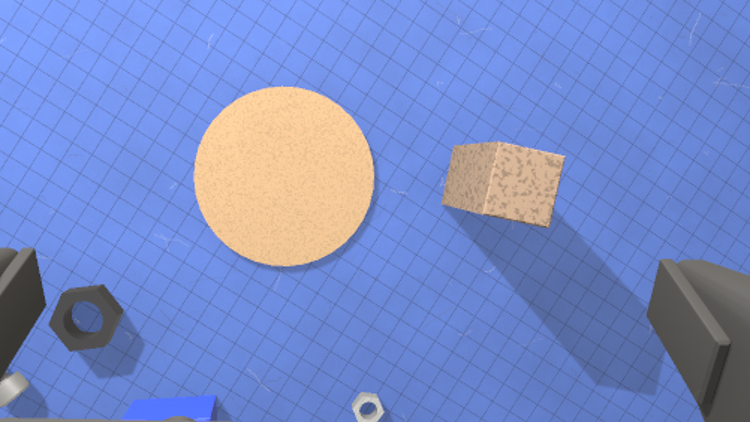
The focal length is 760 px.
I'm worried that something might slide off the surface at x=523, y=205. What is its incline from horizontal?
approx. 0 deg
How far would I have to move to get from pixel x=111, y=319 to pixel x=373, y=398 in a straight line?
approx. 15.3 cm
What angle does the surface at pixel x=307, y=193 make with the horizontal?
approx. 0 deg
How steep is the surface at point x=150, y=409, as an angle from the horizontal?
approx. 90 deg
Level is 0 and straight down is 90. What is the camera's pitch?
approx. 82 deg
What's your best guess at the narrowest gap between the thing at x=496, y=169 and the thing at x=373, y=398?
approx. 11.7 cm
